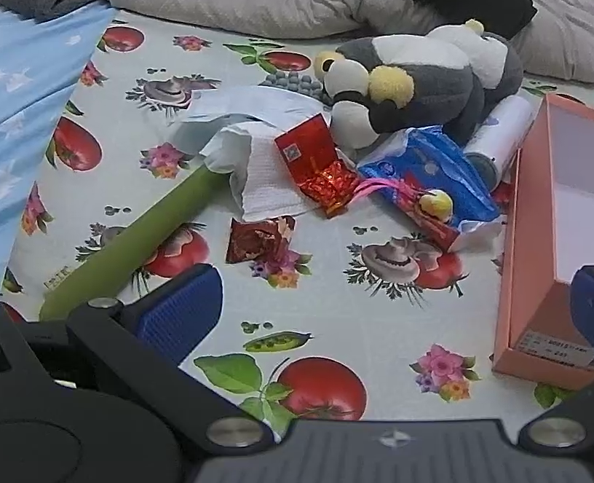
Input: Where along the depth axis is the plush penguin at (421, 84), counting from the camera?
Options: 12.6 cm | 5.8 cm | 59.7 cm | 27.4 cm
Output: 59.7 cm
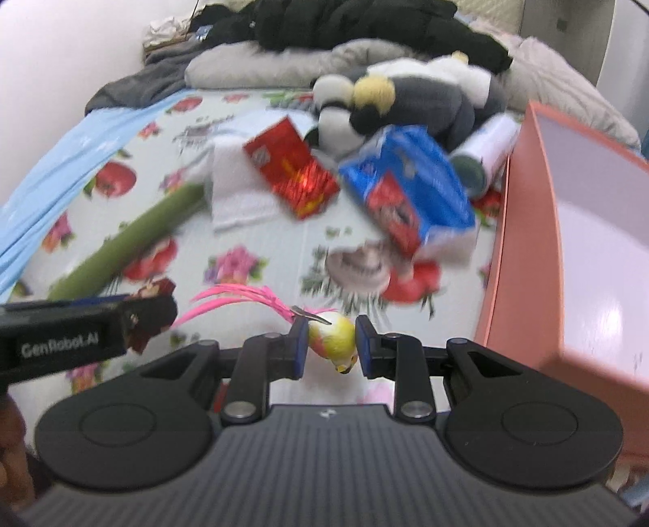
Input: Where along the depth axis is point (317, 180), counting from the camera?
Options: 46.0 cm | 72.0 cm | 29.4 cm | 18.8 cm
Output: 29.4 cm
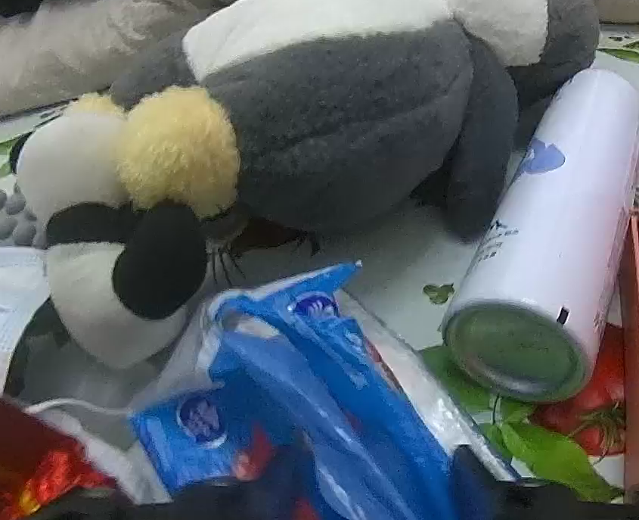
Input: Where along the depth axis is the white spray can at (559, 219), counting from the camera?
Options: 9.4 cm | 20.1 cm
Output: 20.1 cm
